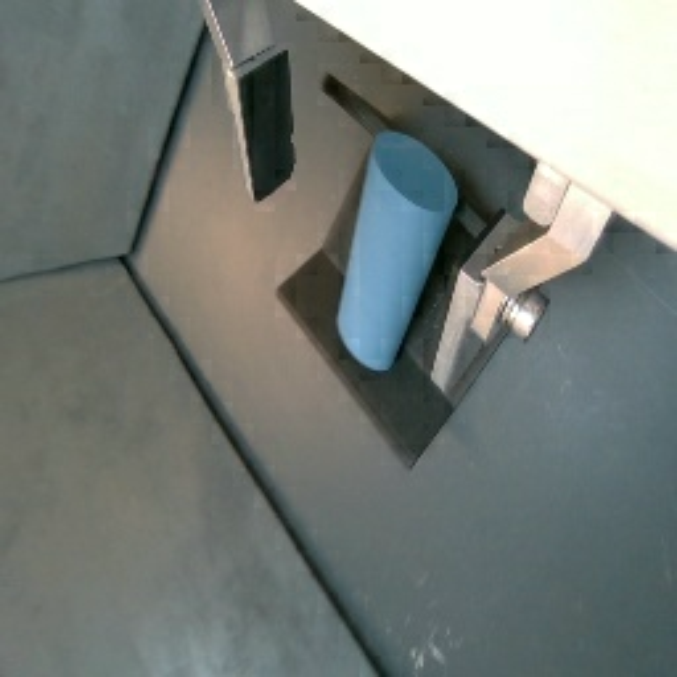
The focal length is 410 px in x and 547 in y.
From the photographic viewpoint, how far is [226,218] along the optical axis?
33.7cm

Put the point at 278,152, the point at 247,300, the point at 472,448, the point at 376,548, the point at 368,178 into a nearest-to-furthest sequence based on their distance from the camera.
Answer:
1. the point at 278,152
2. the point at 368,178
3. the point at 472,448
4. the point at 376,548
5. the point at 247,300

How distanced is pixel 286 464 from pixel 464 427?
0.143 m

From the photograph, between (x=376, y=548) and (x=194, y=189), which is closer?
(x=376, y=548)

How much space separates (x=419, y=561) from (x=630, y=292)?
17.5 centimetres

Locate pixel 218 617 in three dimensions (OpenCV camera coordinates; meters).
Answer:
(-0.083, 0.154, 0.301)

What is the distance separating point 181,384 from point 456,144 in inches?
10.46

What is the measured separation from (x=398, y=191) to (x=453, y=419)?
0.129m

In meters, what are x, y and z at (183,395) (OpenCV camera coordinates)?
(-0.128, 0.037, 0.360)

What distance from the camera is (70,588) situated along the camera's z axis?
0.307 meters

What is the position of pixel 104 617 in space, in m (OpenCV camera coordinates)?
(-0.166, 0.154, 0.300)

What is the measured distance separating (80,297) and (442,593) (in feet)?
1.219

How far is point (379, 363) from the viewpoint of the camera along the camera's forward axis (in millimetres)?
246

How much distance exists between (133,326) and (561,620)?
0.373 meters

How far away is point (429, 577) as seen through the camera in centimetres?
27.4

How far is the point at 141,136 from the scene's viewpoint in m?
0.354

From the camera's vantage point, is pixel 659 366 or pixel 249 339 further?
pixel 249 339

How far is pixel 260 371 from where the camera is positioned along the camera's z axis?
333 millimetres

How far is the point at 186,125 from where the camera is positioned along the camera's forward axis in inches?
13.77

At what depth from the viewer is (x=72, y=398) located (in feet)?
1.174

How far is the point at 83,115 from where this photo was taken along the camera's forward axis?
343mm

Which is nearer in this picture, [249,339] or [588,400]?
[588,400]

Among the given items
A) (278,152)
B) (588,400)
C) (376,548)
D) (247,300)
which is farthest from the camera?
(247,300)
